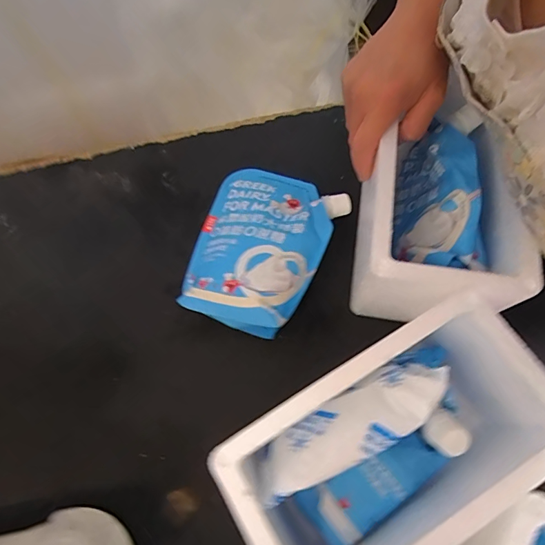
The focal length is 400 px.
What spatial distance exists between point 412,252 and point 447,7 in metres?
0.19

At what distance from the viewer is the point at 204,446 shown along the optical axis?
0.40 m

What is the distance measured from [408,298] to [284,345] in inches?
6.01

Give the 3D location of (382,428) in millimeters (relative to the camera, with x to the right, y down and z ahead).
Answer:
(75, 107, 273)

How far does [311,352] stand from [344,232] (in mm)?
142

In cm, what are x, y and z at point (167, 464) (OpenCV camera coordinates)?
(-10.3, 18.9, 39.1)

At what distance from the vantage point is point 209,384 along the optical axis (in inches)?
16.31

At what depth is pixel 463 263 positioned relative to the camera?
12.87 inches

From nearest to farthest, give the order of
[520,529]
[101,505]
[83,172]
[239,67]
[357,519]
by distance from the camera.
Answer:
[520,529] → [357,519] → [101,505] → [83,172] → [239,67]

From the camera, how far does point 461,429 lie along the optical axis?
294mm

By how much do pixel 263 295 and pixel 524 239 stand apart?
22.1 cm

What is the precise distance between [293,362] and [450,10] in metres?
0.34

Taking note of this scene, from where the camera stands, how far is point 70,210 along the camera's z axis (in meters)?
0.49

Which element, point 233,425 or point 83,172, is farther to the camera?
point 83,172

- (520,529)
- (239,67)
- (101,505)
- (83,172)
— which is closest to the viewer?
(520,529)

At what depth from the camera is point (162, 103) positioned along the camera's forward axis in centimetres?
65.3

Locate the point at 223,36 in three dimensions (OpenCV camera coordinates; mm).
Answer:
(-82, -394, 664)

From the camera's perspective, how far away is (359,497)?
29.3cm

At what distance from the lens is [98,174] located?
1.644ft

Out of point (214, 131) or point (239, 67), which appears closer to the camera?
point (214, 131)

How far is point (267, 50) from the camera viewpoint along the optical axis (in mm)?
612

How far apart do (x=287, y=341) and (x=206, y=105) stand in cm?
48.6

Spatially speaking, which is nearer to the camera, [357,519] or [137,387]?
[357,519]
